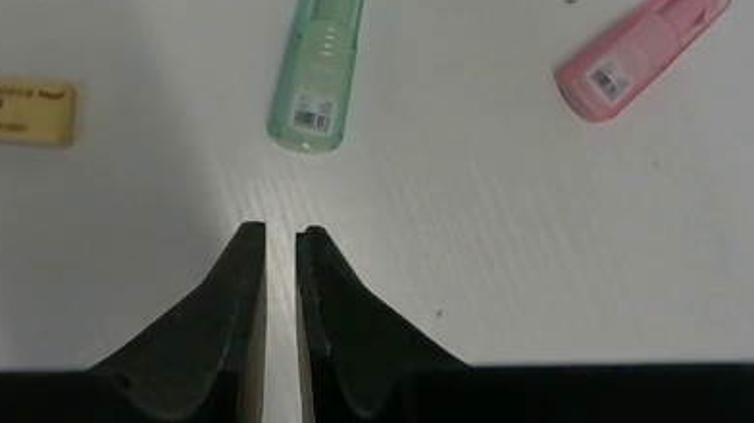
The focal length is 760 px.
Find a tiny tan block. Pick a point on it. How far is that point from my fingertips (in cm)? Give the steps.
Where the fingertips would meet: pixel (278, 250), depth ≈ 14.9 cm
Tiny tan block: pixel (20, 110), depth ≈ 26.8 cm
Ahead = object depth − fingertip depth = 26.8 − 14.9 = 11.9 cm
Right of the fingertips ≈ -9.4 cm
Down from the fingertips ≈ -3.2 cm
Distance = √(ahead² + right² + down²) = √(11.9² + (-9.4)² + (-3.2)²) = 15.5 cm
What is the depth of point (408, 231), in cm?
28.8
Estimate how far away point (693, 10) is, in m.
0.30
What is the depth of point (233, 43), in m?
0.29
